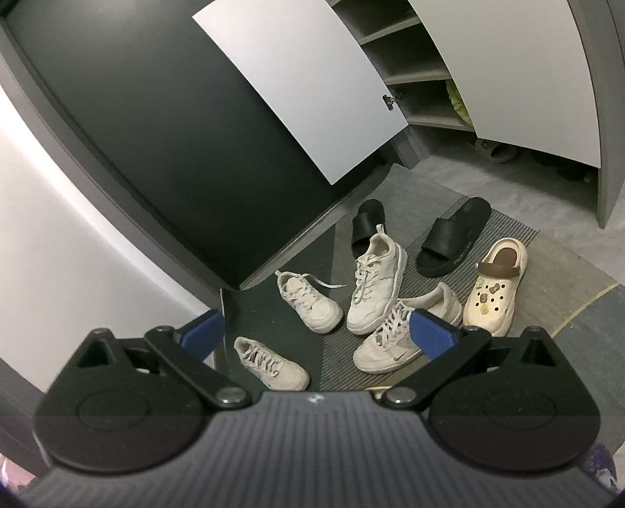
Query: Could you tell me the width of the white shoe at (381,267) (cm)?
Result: 12
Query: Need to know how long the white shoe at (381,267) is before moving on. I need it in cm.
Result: 27
